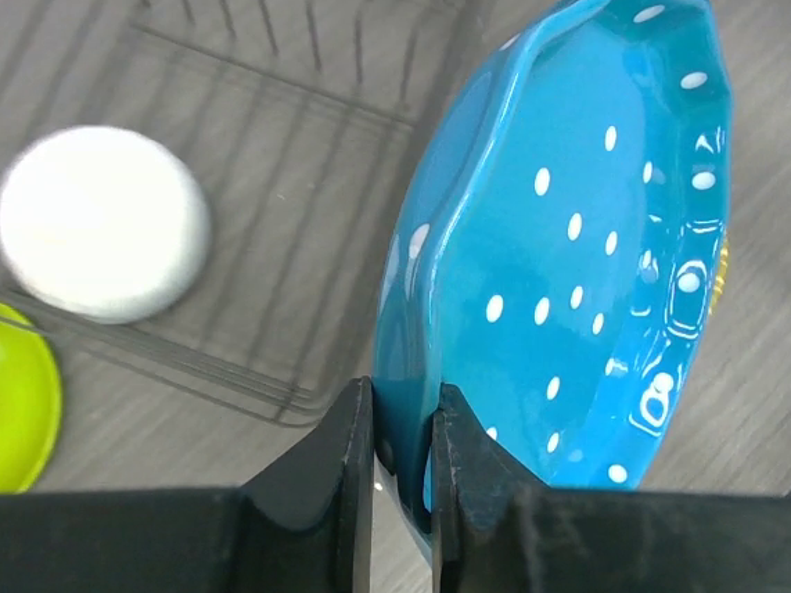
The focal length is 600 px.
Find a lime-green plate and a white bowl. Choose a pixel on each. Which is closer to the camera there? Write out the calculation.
Lime-green plate: pixel (3, 401), depth ~ 36.6 cm
White bowl: pixel (100, 241), depth ~ 31.2 cm
Depths: 31.2 < 36.6
Answer: white bowl
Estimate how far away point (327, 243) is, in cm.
40.5
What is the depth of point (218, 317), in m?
0.391
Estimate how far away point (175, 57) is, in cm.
42.1
